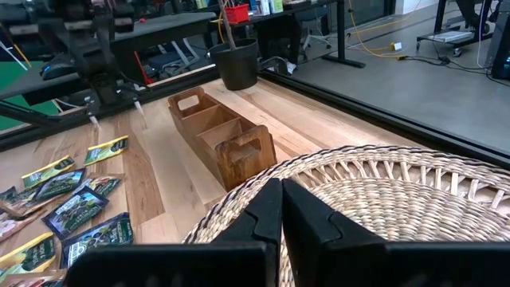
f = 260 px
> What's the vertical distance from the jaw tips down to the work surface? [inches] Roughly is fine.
5
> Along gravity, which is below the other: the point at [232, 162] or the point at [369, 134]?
point at [369, 134]
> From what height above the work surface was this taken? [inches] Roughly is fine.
8
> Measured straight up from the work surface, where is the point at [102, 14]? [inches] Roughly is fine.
9
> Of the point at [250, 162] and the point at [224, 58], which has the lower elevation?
point at [250, 162]
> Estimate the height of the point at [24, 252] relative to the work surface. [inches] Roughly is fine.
0
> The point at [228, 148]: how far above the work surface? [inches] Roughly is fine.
2
